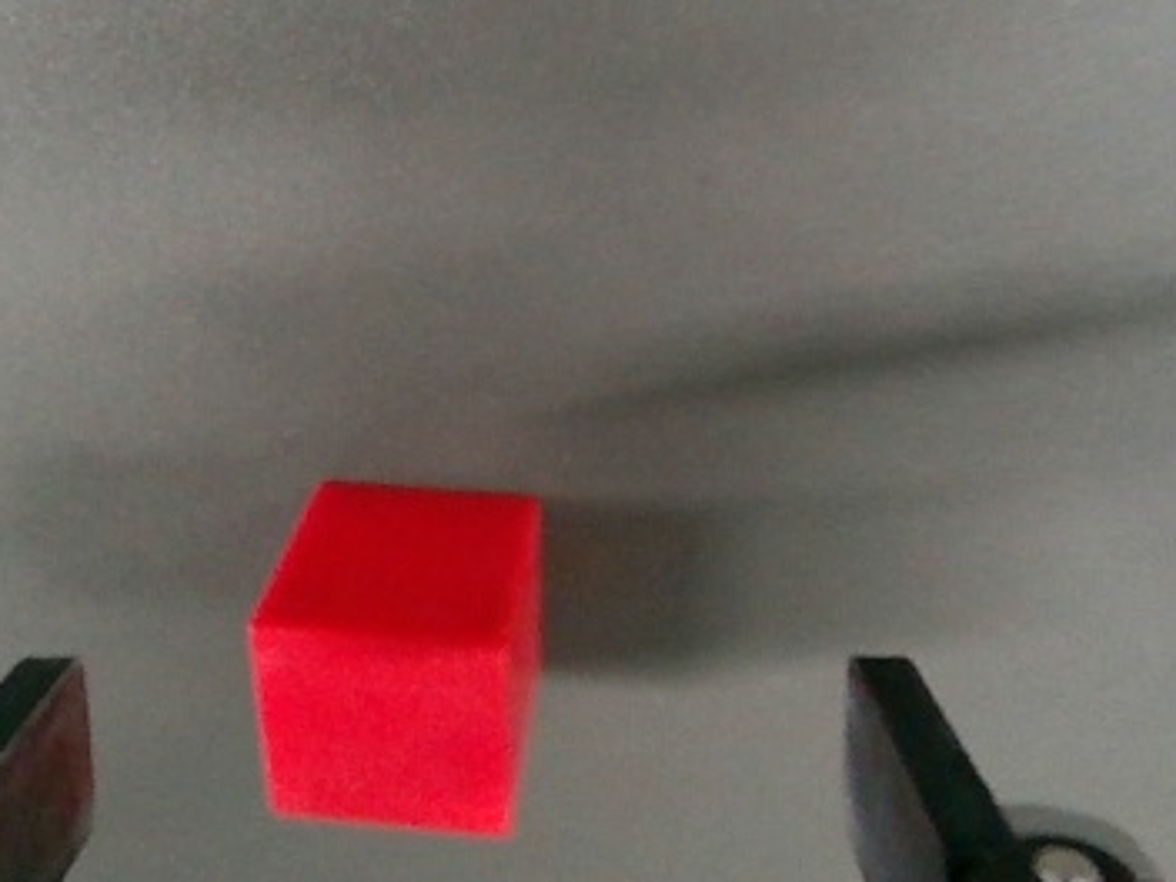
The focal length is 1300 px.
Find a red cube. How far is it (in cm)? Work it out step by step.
Location: (402, 653)
Endpoints: (380, 823), (405, 490)
Span in the image = √((405 − 380)² + (823 − 490)²) = 334 px
Actual span ≈ 4.7 cm
Depth = focal length × actual span / span in the image = 1300 × 4.7 / 334 = 18.3 cm
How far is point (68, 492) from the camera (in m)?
0.210
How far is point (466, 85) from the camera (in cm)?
17.5
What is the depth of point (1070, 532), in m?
0.190
